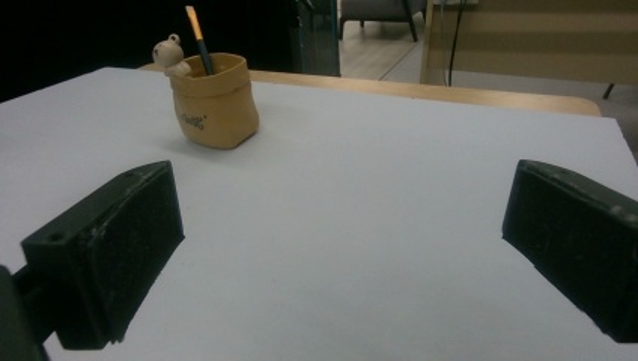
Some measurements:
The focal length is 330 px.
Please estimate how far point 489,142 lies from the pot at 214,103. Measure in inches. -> 10.2 in
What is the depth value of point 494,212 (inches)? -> 8.9 in
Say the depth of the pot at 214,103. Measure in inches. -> 12.0 in
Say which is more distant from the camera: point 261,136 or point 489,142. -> point 261,136
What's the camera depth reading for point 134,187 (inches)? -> 2.9 in
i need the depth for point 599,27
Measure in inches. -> 45.4 in
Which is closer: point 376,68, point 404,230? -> point 404,230
